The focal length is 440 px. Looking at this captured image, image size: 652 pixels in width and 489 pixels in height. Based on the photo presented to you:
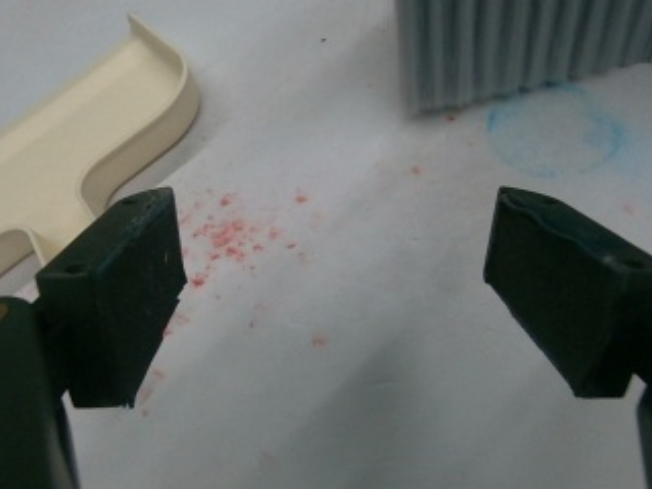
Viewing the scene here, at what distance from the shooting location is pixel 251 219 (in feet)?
0.574

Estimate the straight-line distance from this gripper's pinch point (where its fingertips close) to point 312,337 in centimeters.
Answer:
5.2

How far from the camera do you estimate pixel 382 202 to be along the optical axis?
166 millimetres

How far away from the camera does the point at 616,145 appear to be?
6.23 inches

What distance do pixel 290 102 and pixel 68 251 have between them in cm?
14.5

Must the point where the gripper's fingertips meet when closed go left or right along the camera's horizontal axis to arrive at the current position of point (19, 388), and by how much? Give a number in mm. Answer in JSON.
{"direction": "left", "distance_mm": 41}

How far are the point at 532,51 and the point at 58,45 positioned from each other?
278mm

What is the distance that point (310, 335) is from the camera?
0.146m

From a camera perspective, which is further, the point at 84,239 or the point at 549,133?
the point at 549,133

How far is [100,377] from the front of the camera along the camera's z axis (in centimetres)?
7.6

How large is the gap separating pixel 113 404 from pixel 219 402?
2.61 inches

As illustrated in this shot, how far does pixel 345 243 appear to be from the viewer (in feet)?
0.528

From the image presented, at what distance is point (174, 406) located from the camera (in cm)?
14.3

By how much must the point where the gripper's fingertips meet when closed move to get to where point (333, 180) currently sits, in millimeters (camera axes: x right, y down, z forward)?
(1, -21, 68)

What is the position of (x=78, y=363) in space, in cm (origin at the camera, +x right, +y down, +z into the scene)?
(-4.3, 2.1, 7.6)

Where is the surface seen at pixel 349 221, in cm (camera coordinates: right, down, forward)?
(0.9, -0.9, 16.5)

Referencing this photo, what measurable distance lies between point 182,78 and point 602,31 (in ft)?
0.551

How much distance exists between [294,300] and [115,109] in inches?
6.02

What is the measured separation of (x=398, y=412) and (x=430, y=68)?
0.122 metres

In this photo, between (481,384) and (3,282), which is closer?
(481,384)

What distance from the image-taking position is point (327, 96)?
20.0 cm

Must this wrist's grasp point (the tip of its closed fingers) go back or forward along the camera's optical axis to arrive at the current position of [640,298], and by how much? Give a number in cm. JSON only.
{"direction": "back", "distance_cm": 3.8}

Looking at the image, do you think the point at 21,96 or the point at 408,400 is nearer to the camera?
the point at 408,400

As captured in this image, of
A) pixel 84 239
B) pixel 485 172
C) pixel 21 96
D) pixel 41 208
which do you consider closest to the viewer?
pixel 84 239

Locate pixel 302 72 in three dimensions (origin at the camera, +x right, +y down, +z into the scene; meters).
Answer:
(-0.011, -0.083, 0.212)

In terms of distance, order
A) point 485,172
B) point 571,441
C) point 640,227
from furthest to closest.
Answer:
point 485,172
point 640,227
point 571,441

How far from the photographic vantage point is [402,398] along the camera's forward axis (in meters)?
0.131
